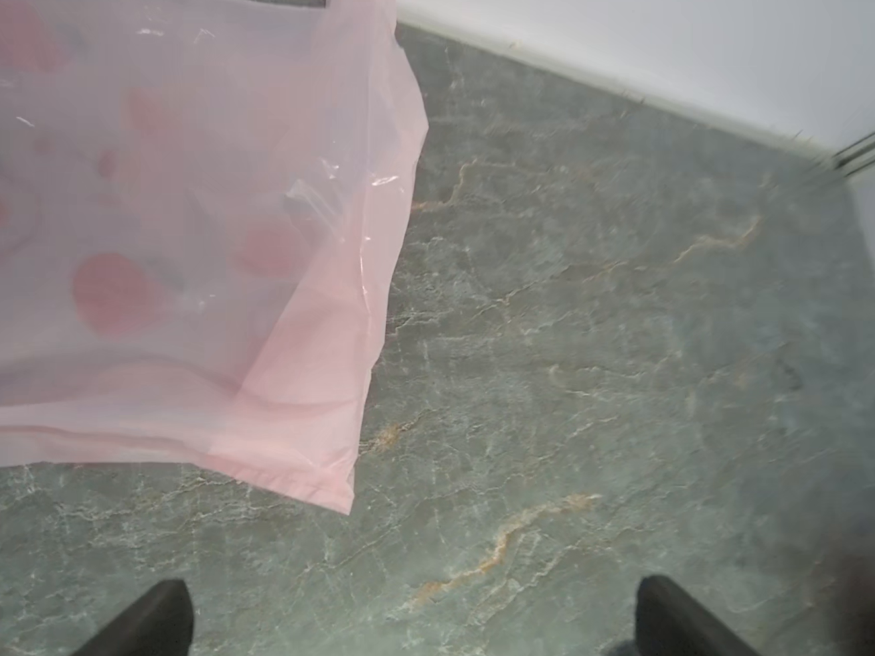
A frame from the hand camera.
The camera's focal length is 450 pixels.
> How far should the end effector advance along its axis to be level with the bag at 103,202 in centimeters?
It's 23.8 centimetres.
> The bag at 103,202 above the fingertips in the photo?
Yes.
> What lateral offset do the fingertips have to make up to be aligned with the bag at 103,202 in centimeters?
About 19.2 centimetres to the left, I think.
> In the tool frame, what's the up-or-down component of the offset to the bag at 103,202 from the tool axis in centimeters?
Approximately 3.8 centimetres up.
